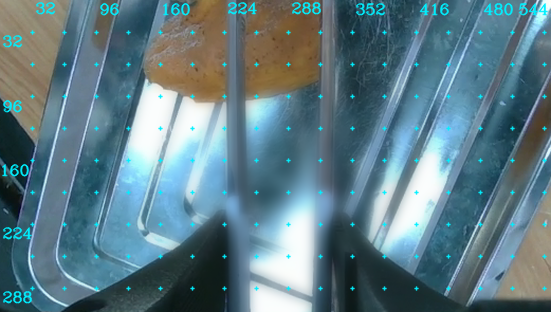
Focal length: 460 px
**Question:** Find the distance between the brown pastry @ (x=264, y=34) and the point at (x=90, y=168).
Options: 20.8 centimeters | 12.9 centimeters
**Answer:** 12.9 centimeters

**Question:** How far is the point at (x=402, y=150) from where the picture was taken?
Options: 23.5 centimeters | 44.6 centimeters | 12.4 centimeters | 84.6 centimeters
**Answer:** 23.5 centimeters

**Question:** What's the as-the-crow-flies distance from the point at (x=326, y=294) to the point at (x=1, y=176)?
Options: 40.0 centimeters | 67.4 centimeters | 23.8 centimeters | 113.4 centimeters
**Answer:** 23.8 centimeters

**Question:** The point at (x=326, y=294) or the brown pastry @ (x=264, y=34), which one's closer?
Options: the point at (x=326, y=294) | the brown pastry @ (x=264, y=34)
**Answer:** the point at (x=326, y=294)

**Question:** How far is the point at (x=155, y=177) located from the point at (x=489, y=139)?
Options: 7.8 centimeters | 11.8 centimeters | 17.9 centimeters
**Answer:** 17.9 centimeters

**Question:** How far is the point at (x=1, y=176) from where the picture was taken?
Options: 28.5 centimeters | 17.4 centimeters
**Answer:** 28.5 centimeters

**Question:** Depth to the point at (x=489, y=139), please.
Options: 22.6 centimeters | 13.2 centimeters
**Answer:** 22.6 centimeters

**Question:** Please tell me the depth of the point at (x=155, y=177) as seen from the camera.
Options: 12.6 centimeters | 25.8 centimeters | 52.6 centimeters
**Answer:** 25.8 centimeters

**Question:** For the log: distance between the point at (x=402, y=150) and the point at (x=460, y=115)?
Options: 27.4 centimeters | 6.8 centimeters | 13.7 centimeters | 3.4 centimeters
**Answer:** 3.4 centimeters

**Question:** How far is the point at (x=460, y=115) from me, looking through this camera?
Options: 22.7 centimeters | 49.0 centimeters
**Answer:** 22.7 centimeters

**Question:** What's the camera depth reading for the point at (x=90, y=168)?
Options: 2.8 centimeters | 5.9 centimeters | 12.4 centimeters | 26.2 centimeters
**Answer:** 26.2 centimeters

